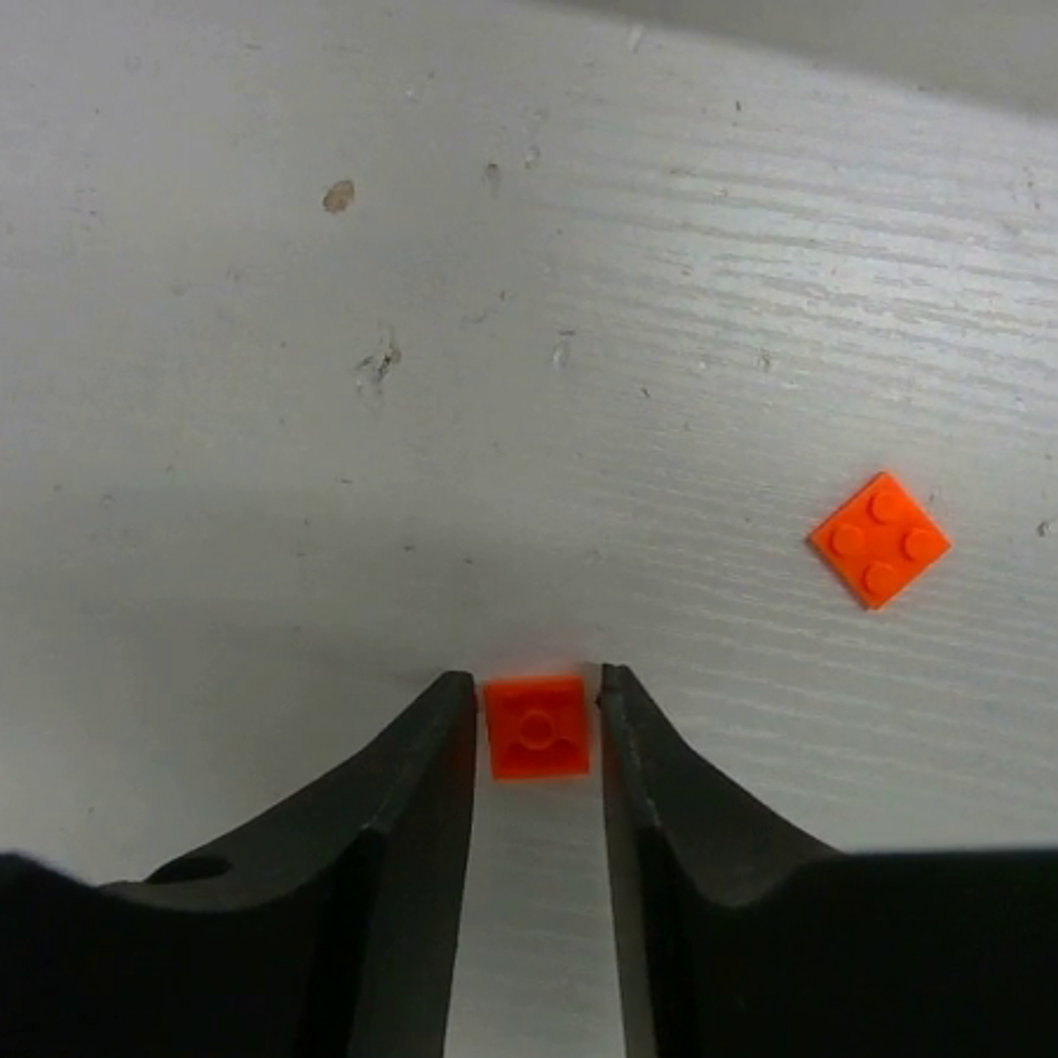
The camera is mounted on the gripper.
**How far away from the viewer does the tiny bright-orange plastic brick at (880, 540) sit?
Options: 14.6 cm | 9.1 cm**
14.6 cm

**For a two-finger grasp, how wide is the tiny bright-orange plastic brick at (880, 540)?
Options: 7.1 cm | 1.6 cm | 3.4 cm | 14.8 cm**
1.6 cm

